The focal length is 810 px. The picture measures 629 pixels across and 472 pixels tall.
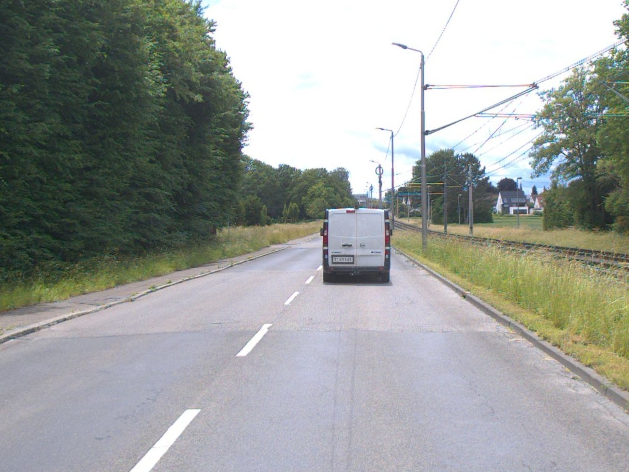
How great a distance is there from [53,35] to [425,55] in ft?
58.2

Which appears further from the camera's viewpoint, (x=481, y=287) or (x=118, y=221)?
(x=118, y=221)

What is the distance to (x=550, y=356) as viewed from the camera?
30.7 ft

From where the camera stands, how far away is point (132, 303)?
17013 millimetres

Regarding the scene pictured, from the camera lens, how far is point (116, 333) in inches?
481

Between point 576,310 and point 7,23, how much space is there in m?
16.0

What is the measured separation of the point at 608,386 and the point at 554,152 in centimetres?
7109

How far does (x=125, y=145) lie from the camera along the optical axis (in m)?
28.2

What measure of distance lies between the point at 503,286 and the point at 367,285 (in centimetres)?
496

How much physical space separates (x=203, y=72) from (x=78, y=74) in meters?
14.5

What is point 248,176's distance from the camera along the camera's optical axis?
5507 centimetres

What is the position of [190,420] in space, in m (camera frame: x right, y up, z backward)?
(-0.95, -1.35, -6.33)

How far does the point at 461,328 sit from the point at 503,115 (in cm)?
2427

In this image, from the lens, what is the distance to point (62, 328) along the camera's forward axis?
1304cm

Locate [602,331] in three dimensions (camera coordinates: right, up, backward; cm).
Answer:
(346, -110, -949)

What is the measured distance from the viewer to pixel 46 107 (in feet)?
75.5

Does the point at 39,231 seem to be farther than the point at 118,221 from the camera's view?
No

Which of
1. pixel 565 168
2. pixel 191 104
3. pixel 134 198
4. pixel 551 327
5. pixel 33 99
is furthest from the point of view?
pixel 565 168

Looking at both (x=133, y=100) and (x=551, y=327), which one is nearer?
(x=551, y=327)

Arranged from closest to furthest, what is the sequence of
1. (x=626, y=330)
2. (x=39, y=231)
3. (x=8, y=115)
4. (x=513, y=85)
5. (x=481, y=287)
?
(x=626, y=330), (x=481, y=287), (x=8, y=115), (x=39, y=231), (x=513, y=85)

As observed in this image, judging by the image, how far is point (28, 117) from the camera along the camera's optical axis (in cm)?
2018

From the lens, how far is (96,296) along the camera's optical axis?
19.0m

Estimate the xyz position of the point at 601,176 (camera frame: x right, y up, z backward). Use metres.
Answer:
(24.53, 4.85, -67.42)
